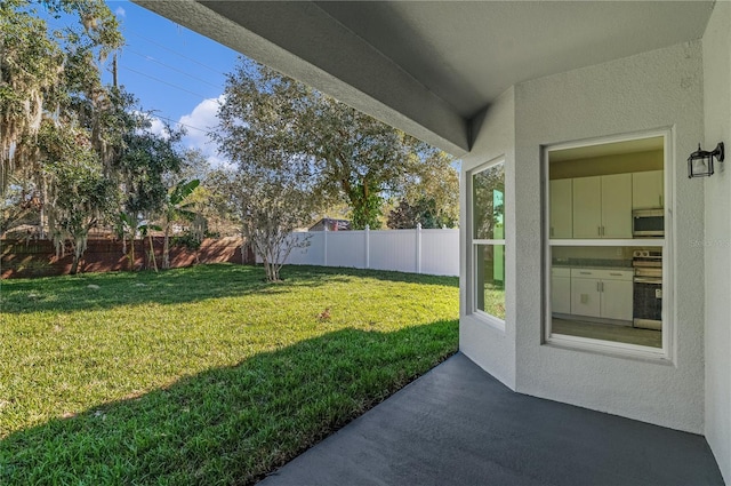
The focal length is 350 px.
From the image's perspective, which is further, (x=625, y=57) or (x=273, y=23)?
(x=625, y=57)

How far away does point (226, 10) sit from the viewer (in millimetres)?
1689

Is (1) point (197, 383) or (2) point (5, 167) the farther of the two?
(2) point (5, 167)

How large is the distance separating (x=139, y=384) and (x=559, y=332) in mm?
4080

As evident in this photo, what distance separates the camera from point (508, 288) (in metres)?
3.45

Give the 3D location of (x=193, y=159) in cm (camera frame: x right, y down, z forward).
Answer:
(-1086, -527, 2212)

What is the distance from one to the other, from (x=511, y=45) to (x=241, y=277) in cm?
1015

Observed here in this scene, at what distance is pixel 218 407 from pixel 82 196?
25.1 feet

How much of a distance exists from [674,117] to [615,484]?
8.42 ft

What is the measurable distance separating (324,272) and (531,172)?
962 centimetres

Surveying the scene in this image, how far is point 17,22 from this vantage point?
628 cm

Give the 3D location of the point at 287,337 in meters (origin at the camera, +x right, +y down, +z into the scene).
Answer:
(-1.10, 1.34, 4.94)

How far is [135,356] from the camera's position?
13.7 ft

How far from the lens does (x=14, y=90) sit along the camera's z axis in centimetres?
598

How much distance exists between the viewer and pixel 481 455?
2.33 metres

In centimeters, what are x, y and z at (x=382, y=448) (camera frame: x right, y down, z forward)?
(11, 142, 242)

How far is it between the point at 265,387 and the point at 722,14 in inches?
167

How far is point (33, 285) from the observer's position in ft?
29.1

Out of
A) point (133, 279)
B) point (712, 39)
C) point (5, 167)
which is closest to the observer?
point (712, 39)

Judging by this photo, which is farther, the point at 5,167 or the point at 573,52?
the point at 5,167

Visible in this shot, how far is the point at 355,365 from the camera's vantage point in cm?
388

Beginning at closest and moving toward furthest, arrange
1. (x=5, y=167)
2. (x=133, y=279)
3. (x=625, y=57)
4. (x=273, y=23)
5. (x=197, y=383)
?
1. (x=273, y=23)
2. (x=625, y=57)
3. (x=197, y=383)
4. (x=5, y=167)
5. (x=133, y=279)

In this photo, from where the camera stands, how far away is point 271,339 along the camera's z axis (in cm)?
488
